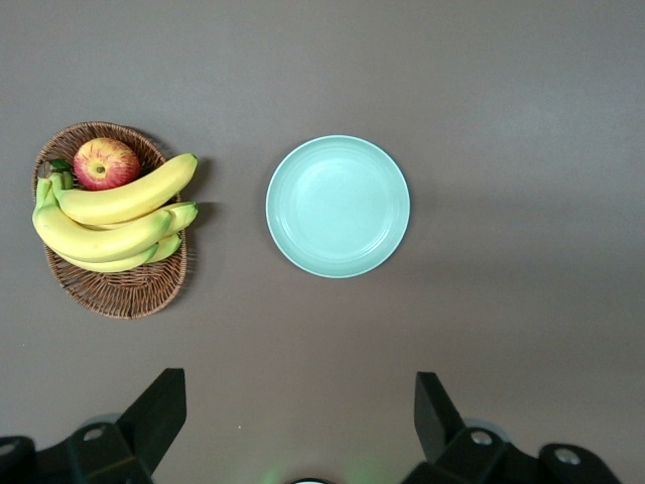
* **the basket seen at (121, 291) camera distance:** 23.2 in
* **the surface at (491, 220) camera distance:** 22.2 in
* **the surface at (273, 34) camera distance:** 20.3 in
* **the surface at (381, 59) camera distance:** 20.4 in
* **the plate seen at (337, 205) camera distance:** 22.1 in
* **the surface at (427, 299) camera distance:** 23.4 in
